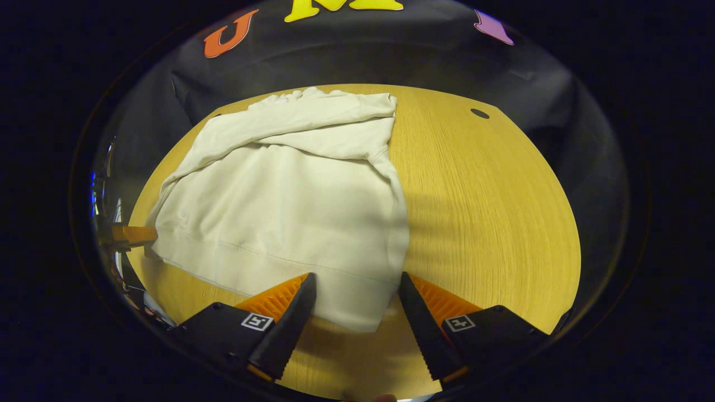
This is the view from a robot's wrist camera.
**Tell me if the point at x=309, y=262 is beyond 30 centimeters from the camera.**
No.

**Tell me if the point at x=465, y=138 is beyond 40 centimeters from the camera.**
No.

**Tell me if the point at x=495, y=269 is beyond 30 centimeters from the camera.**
No.

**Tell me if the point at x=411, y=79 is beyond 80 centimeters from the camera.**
No.

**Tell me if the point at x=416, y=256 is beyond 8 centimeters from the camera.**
Yes.

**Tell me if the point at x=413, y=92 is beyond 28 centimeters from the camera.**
Yes.

